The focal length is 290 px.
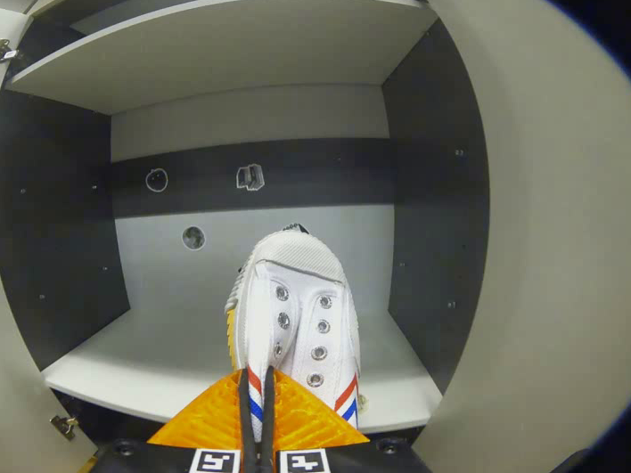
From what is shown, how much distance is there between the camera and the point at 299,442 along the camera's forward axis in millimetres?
75

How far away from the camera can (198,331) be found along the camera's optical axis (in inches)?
15.44

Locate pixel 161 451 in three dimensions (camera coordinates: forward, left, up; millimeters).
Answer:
(52, 41, -74)

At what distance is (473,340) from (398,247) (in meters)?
0.26

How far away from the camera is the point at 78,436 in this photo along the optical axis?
0.21m

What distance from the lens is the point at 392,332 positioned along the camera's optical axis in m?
0.41

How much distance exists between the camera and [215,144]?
1.338ft

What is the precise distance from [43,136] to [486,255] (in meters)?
0.53

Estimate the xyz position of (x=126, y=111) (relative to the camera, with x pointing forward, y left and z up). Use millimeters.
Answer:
(380, 323, 267)

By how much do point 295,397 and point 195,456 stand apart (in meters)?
0.06

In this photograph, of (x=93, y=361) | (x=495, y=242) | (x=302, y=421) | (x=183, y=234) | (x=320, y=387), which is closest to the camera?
(x=302, y=421)

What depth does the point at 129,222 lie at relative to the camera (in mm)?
417

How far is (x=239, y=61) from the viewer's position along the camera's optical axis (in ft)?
0.96

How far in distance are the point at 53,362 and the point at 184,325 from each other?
230 millimetres

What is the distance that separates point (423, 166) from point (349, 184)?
13.9 cm

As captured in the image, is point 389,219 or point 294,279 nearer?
point 294,279

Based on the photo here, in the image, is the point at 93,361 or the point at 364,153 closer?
the point at 93,361

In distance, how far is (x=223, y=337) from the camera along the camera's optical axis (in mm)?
383

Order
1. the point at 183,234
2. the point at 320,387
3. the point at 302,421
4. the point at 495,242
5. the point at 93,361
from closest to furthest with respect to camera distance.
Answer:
the point at 302,421 < the point at 320,387 < the point at 495,242 < the point at 93,361 < the point at 183,234

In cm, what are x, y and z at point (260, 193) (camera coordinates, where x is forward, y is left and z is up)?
(42.8, 8.3, 7.6)

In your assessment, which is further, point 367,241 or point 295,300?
point 367,241

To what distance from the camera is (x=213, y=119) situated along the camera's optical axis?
0.40 m

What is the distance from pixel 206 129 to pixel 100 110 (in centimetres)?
20.6
